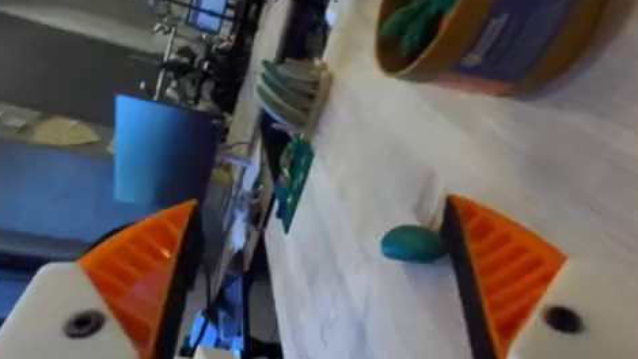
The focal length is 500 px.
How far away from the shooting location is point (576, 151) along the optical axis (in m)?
0.31

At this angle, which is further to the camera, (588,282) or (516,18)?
(516,18)

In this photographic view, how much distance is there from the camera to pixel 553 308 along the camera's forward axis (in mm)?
159

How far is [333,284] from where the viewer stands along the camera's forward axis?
2.062ft

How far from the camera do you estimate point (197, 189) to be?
2014 mm

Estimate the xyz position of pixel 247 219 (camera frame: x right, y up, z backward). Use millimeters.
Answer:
(-264, -149, -1836)

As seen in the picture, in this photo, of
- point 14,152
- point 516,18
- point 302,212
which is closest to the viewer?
point 516,18

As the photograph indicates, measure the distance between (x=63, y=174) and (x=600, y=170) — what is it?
2.93 metres

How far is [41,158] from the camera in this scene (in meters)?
2.67

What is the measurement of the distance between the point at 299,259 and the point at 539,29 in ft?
1.88

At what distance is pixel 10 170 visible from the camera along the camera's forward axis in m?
2.65

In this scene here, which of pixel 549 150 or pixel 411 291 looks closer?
pixel 549 150

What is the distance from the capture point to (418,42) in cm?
35.6

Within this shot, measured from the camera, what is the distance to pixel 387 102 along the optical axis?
1.999ft

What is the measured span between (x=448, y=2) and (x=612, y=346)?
0.23m

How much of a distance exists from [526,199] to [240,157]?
174.5 centimetres

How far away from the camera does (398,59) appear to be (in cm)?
36.9

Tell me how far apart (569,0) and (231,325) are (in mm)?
930

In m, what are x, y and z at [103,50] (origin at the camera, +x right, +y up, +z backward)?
(-1.948, 1.162, -4.489)

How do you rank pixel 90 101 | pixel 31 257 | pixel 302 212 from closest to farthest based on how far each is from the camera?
pixel 302 212
pixel 31 257
pixel 90 101

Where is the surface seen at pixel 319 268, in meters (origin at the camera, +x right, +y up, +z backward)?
(0.001, -0.125, -0.693)

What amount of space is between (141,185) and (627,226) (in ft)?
6.31

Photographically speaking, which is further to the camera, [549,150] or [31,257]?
[31,257]
